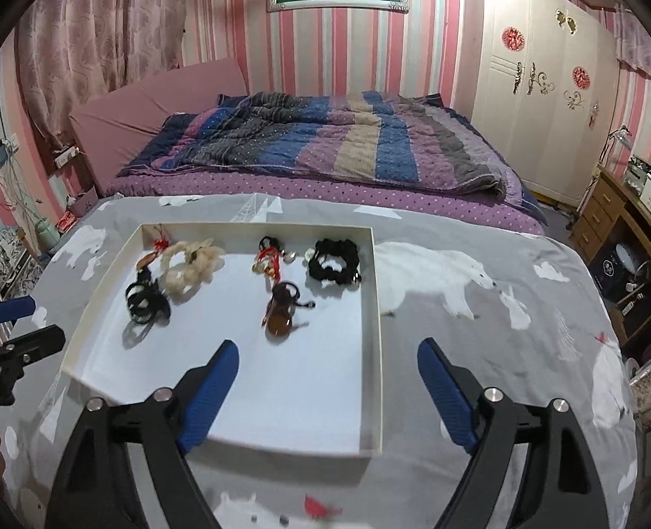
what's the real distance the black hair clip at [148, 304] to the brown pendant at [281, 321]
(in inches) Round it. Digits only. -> 6
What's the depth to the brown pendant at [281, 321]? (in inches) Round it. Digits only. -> 10
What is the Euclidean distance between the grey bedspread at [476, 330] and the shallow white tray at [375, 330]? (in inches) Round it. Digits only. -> 5
